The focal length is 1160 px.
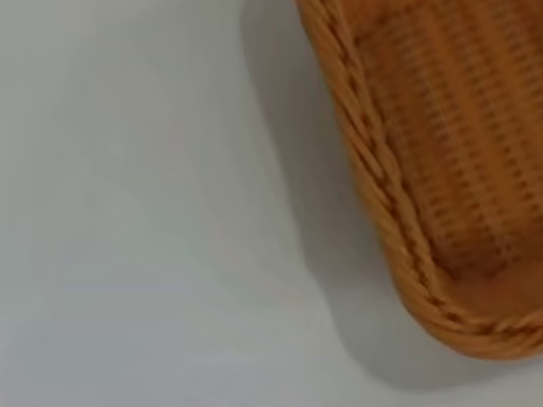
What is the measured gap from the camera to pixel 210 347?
0.455 meters

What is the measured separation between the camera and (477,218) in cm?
47.6

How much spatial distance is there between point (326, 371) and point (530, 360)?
0.271ft

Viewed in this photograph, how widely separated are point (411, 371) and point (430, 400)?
13mm

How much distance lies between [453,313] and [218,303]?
0.346ft

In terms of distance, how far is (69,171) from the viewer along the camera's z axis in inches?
18.48

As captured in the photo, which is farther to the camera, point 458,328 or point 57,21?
point 57,21

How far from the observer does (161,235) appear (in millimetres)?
465

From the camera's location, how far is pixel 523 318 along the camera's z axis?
39.2 centimetres

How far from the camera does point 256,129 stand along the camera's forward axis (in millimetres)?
485

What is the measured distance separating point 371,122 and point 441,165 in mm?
82

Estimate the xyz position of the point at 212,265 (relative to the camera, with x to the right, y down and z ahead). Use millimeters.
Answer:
(-24, 25, 464)

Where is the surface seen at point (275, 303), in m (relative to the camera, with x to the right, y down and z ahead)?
(0.002, 0.040, 0.464)

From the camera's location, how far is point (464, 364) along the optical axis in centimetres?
46.6

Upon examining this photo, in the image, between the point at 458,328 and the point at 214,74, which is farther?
the point at 214,74

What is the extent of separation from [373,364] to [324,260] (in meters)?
0.046

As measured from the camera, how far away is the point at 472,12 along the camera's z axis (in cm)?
49.7

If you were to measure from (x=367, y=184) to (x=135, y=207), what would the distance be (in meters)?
0.109

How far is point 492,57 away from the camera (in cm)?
49.3

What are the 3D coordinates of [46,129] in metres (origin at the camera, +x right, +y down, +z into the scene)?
(-0.093, -0.031, 0.474)
